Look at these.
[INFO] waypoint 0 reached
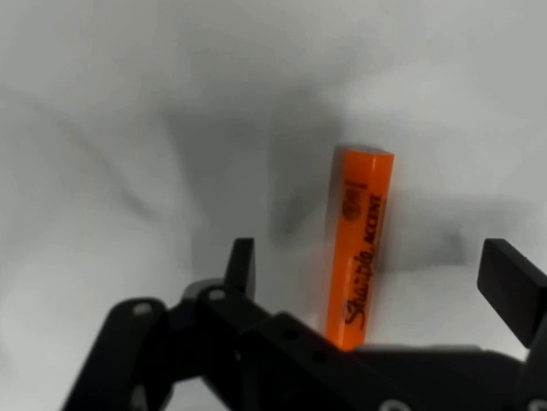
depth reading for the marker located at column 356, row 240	0.151 metres
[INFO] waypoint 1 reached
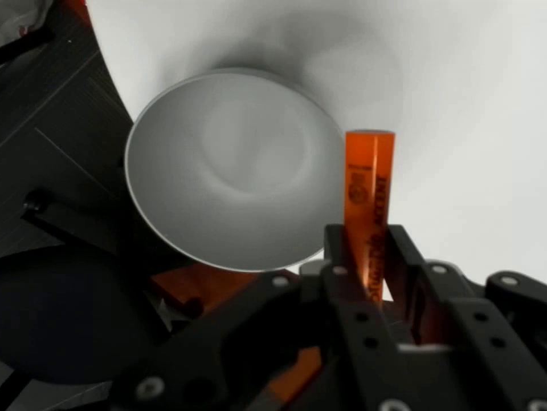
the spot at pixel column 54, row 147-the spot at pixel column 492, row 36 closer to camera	the spot at pixel column 492, row 36
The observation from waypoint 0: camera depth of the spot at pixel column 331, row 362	0.082 metres
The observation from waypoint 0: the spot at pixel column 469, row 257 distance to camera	0.173 metres
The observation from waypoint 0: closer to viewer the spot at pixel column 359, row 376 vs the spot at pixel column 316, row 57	the spot at pixel column 359, row 376
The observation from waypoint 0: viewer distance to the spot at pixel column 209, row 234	0.173 metres
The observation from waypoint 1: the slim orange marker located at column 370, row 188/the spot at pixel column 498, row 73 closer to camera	the slim orange marker located at column 370, row 188
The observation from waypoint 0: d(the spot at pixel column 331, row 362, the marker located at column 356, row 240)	0.073 metres
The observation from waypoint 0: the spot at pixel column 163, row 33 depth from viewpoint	0.154 metres
